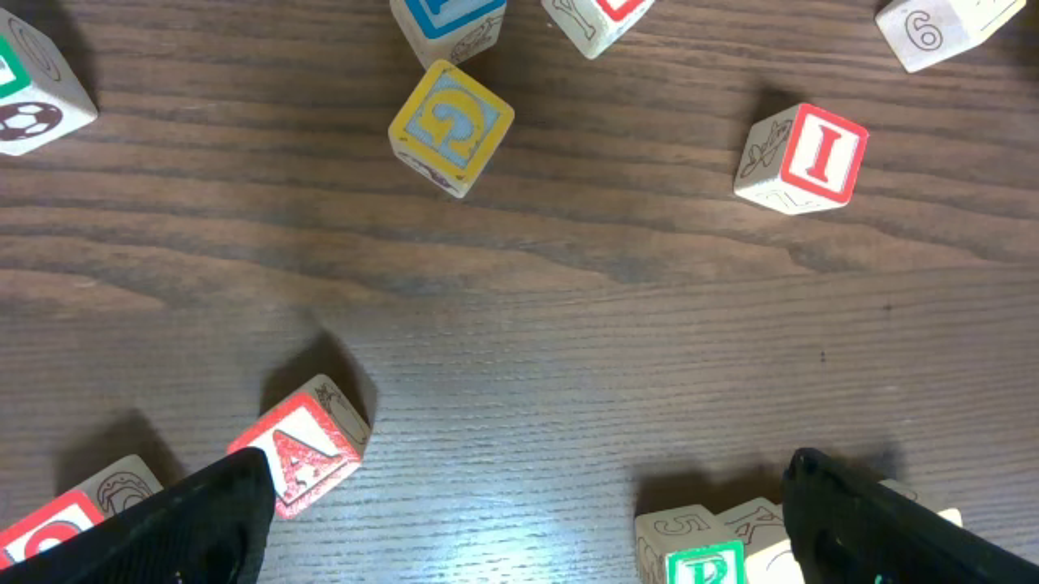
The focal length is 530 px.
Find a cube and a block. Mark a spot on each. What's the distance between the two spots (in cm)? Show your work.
Cube: pixel (312, 435), depth ≈ 16.1 cm
Block: pixel (452, 122), depth ≈ 16.6 cm
Difference in the image plane ≈ 10.6 cm
Depth difference = 16.6 − 16.1 = 0.5 cm
Distance = √(difference in the image plane² + depth difference²) = √(10.6² + 0.5²) = 10.6 cm
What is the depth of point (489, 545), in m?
0.203
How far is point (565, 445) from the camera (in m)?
0.207
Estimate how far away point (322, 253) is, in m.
0.189
